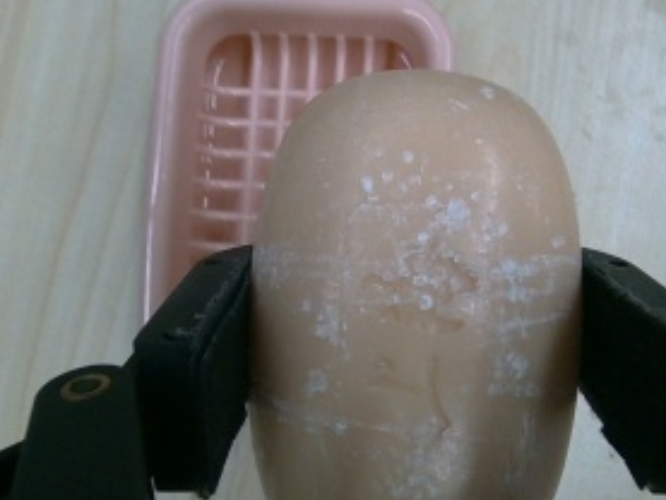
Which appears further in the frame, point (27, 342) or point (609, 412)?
point (27, 342)

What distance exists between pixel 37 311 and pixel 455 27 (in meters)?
0.18

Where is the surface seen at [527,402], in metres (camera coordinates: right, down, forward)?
(0.029, 0.023, 0.076)

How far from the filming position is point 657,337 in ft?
0.22

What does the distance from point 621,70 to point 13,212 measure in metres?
0.22

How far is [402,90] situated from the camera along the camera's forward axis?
0.08 metres

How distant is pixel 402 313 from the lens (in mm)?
73

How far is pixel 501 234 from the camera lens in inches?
2.90

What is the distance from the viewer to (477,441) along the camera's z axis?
0.240 ft

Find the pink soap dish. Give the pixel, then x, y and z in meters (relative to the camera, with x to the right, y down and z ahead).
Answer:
(215, 116), at (-0.036, -0.042, 0.165)

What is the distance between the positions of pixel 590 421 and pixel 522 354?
0.383ft

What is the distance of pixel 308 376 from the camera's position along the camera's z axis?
7.6 cm

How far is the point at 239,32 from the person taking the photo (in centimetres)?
16.1

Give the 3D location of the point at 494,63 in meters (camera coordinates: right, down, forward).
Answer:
(0.055, -0.063, 0.174)

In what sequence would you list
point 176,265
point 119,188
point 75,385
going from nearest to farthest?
point 75,385 → point 176,265 → point 119,188

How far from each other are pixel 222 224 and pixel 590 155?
0.12 meters

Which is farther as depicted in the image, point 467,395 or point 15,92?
point 15,92

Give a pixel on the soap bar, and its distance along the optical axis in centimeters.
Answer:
(419,311), 7.3 centimeters

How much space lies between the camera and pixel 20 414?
0.19 m
